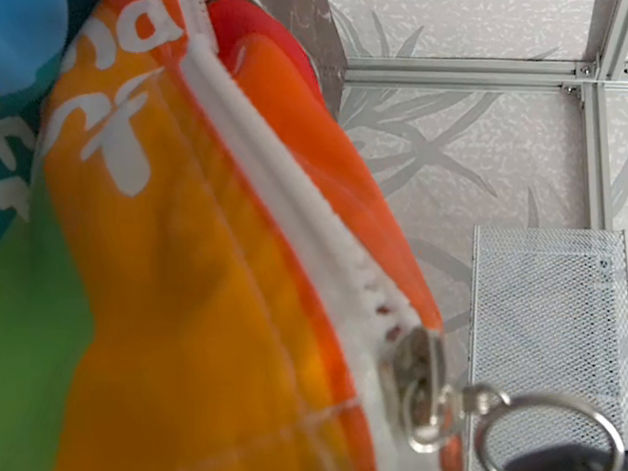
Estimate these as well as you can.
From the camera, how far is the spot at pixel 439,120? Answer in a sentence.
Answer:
From where the picture was taken, the spot at pixel 439,120 is about 891 millimetres away.
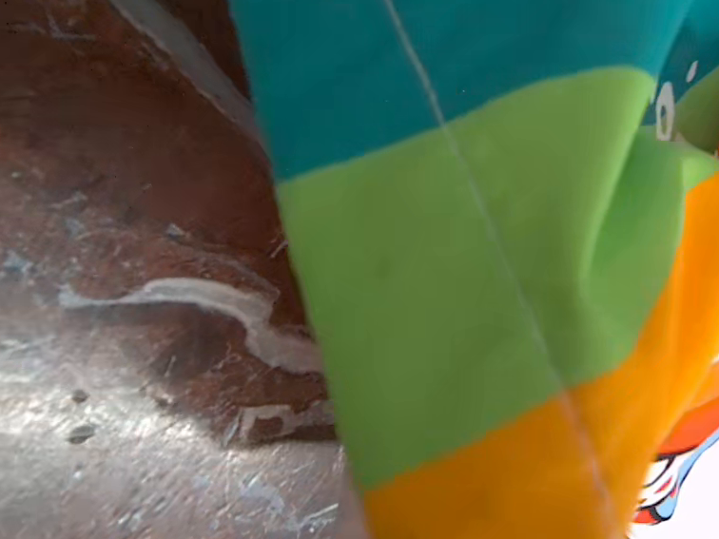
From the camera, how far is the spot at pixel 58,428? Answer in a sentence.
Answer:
From where the picture was taken, the spot at pixel 58,428 is about 151 millimetres away.
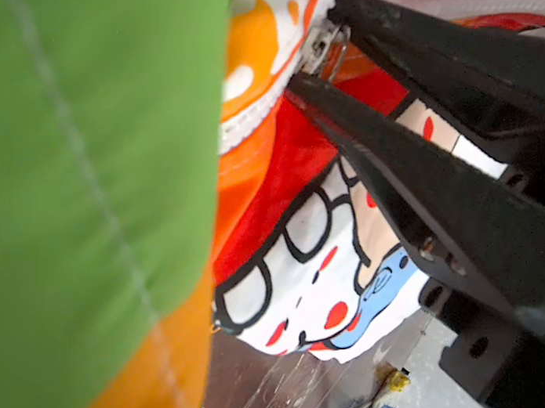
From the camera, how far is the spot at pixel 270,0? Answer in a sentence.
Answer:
From where the picture was taken, the spot at pixel 270,0 is about 114 millimetres away.
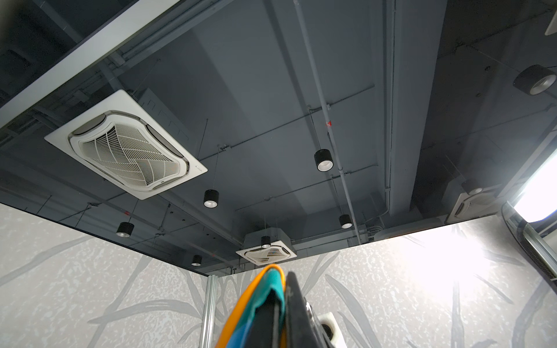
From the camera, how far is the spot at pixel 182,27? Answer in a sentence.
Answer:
From where the picture was taken, the spot at pixel 182,27 is about 1457 millimetres away.
